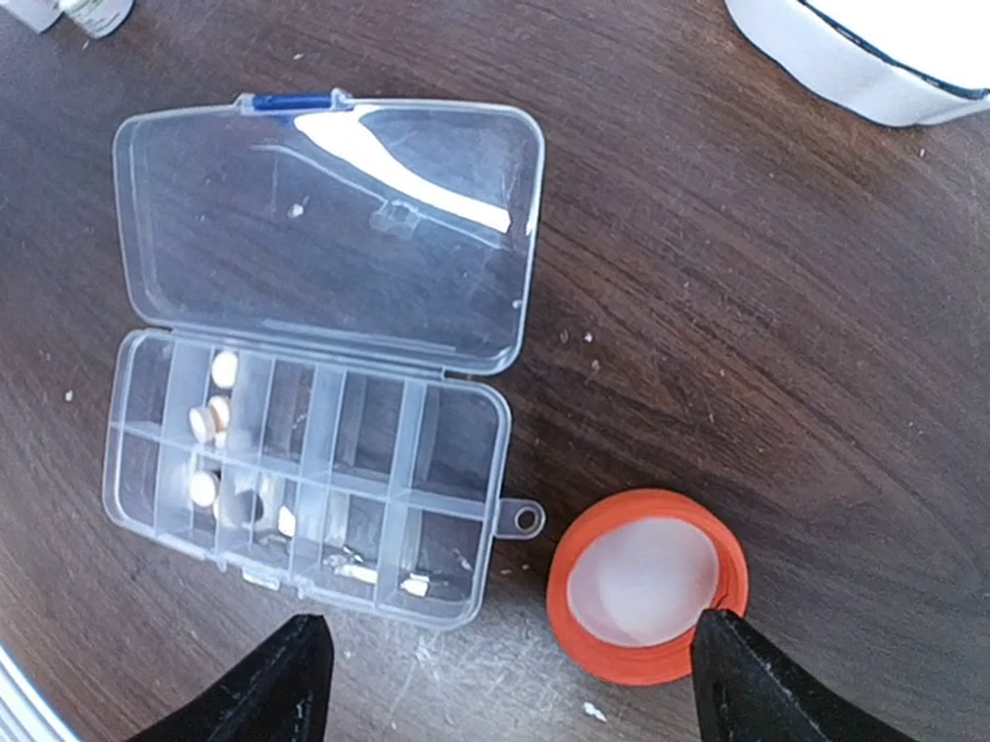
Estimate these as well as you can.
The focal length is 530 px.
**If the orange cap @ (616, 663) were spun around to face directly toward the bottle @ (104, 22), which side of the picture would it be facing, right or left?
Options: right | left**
left

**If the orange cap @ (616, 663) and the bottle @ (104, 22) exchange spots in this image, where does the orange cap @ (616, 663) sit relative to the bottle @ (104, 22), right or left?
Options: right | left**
left

